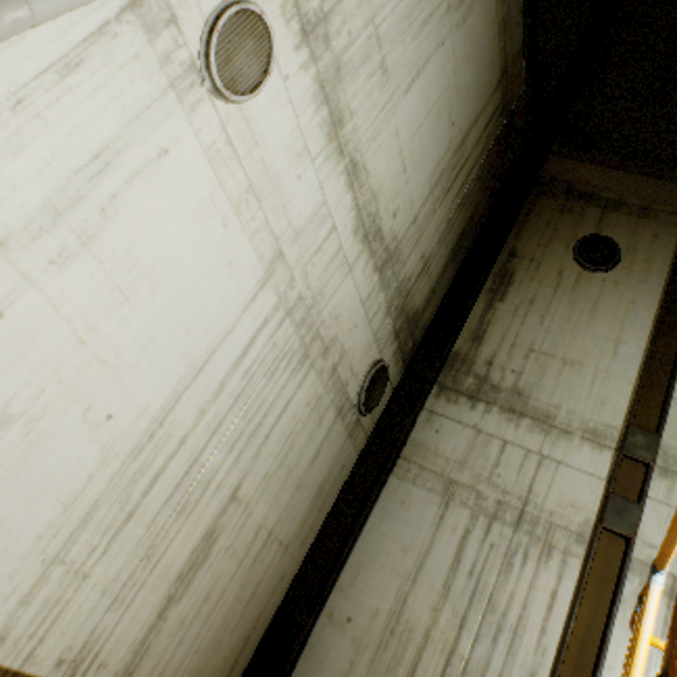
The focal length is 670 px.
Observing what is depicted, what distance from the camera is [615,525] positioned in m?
8.87

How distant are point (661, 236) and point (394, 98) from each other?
6310 millimetres

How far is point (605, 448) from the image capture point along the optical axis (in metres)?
9.62

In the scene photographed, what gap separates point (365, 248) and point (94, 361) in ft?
12.8

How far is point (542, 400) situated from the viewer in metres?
10.2

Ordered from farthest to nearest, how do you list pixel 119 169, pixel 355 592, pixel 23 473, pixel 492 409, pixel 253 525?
1. pixel 492 409
2. pixel 355 592
3. pixel 253 525
4. pixel 23 473
5. pixel 119 169

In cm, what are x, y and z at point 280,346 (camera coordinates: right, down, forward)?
(-57, 3, 736)

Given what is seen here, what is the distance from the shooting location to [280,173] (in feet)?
20.5

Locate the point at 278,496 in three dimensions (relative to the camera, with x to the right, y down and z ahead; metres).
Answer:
(-0.64, 1.76, 8.49)

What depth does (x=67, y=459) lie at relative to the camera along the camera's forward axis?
5.38 meters

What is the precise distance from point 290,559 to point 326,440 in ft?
5.11

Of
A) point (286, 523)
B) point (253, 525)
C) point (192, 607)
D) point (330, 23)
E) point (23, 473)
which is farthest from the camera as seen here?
point (286, 523)

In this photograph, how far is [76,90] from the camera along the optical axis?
4196 mm

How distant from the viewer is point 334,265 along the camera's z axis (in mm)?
7752

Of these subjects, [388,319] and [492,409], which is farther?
[492,409]

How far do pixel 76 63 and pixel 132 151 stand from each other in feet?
2.45

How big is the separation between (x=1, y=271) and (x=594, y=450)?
26.5 ft

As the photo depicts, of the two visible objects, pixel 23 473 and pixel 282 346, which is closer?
pixel 23 473

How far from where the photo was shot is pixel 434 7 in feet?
25.2

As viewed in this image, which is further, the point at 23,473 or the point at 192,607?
the point at 192,607

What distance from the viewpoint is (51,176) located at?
14.1 ft

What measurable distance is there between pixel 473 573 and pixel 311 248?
195 inches

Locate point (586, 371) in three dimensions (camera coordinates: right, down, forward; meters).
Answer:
(3.90, 0.48, 10.27)
